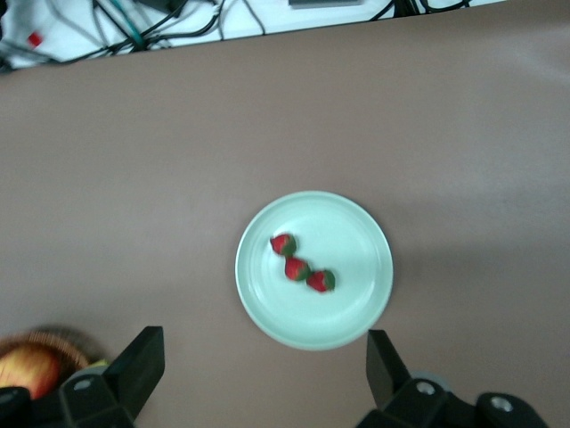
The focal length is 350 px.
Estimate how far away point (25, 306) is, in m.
0.492
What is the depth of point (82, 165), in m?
0.485
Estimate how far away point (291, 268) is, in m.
0.436
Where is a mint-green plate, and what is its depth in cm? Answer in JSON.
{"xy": [341, 240], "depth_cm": 45.5}
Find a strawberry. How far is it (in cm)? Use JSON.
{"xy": [321, 280], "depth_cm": 43.2}
